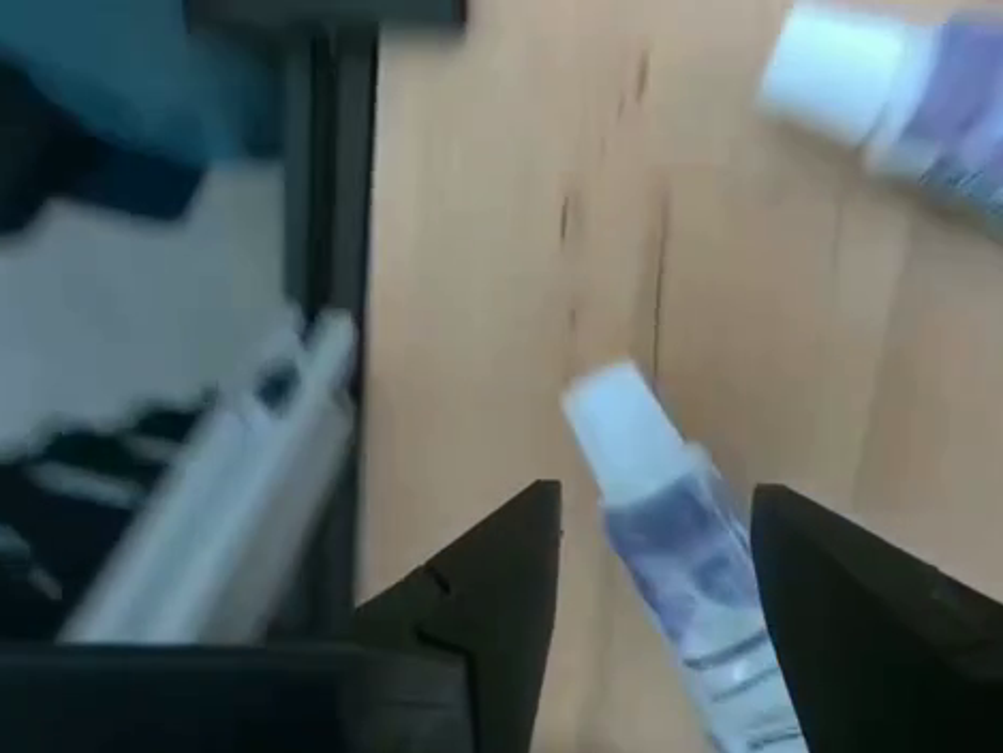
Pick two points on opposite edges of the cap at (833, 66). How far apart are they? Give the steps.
True size ≈ 1.7 cm
Opposite edges: (777, 46), (892, 89)
Apparent size = √((892 − 777)² + (89 − 46)²) = 123 px
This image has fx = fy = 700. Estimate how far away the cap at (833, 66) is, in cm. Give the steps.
Depth = focal length × true size ÷ apparent size = 700 × 1.7 ÷ 123 = 9.7 cm
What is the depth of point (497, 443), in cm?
14.4
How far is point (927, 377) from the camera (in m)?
0.122
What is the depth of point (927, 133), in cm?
9.8
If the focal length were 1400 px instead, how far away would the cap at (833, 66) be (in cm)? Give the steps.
Depth = focal length × true size ÷ apparent size = 1400 × 1.7 ÷ 123 = 19.3 cm
